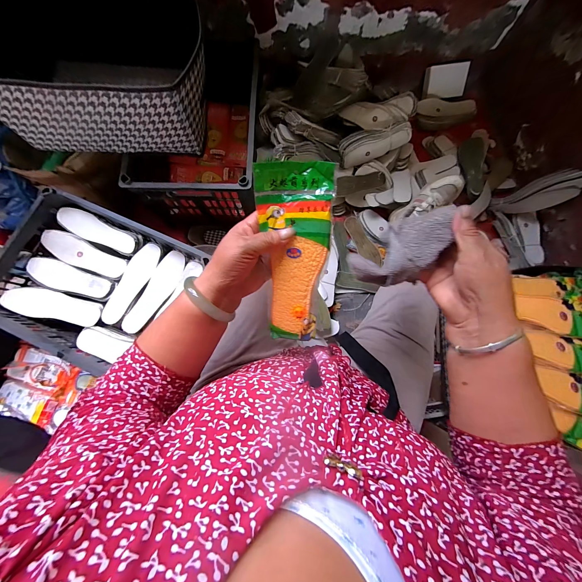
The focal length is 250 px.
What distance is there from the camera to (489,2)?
81.4 centimetres

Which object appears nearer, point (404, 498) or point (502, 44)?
point (404, 498)

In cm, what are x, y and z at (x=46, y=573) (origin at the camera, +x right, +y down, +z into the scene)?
(-12.0, 13.8, 12.1)

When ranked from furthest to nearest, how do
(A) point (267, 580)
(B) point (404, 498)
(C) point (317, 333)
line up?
(C) point (317, 333)
(B) point (404, 498)
(A) point (267, 580)

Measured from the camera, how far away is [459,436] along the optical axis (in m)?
0.283

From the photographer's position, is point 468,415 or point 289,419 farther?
point 468,415

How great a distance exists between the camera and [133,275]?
25.43 inches

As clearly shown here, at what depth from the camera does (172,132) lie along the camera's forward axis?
58.0 centimetres

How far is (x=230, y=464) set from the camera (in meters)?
0.183

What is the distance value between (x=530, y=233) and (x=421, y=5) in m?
0.833

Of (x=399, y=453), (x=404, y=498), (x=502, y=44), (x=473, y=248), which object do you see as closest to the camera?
(x=404, y=498)

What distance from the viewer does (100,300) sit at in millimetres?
634

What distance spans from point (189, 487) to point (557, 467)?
330mm

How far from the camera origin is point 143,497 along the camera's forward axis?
16.4 centimetres

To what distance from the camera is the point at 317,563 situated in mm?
141

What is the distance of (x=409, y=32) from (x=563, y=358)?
1089mm

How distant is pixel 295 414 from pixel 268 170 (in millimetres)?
248

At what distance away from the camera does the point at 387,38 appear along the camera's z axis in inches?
33.78

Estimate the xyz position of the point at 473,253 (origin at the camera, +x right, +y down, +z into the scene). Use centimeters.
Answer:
(17.7, -3.7, 24.0)

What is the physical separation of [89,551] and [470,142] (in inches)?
51.61

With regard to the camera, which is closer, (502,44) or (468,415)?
(468,415)

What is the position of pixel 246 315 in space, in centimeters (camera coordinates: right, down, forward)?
(-7.3, 4.1, 41.0)

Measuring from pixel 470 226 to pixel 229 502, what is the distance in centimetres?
30.5
